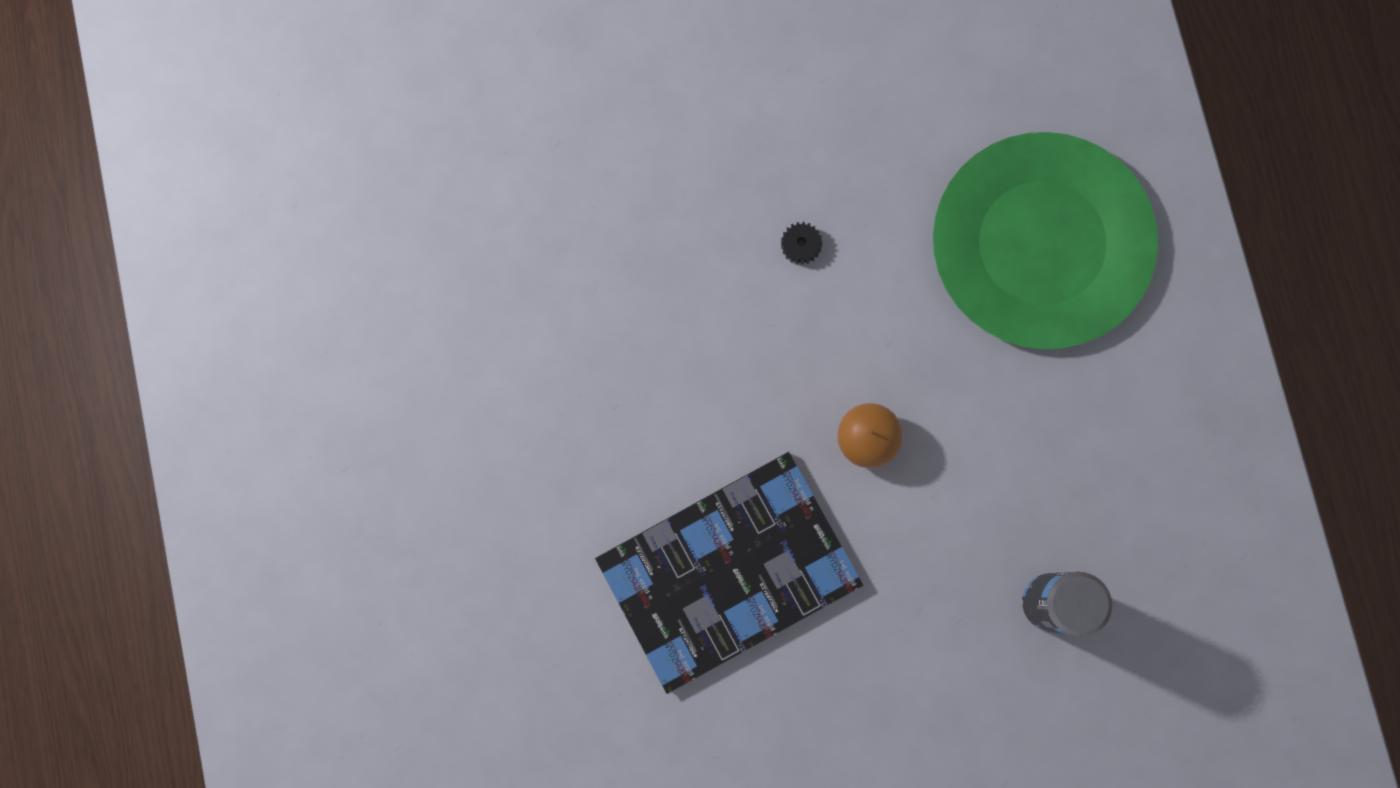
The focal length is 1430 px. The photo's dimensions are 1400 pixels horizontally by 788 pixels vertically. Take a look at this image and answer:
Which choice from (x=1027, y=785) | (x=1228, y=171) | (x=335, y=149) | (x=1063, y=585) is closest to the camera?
(x=1063, y=585)

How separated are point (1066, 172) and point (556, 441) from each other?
0.54 meters

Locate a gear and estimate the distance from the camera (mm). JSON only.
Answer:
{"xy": [801, 235], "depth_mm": 1350}

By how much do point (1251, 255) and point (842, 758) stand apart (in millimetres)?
1187

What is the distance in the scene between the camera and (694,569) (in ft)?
4.32

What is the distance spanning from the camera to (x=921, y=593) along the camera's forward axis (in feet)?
4.31

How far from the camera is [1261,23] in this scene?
2154 millimetres

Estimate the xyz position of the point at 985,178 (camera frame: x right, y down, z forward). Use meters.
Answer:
(0.270, -0.204, 1.351)

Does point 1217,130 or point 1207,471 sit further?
point 1217,130

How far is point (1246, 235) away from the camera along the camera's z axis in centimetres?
211.3

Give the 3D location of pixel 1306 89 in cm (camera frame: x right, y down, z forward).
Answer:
(90.6, -45.5, 213.7)

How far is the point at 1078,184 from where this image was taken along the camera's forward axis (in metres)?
1.35

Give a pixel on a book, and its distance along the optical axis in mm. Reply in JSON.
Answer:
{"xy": [728, 572], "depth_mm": 1313}

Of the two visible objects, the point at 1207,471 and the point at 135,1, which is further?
the point at 135,1

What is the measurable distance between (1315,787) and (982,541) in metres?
0.36

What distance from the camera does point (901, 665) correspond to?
1307mm

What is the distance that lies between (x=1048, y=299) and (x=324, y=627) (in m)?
0.74

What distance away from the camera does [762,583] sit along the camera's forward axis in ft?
4.30

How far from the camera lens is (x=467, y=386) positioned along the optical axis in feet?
4.48
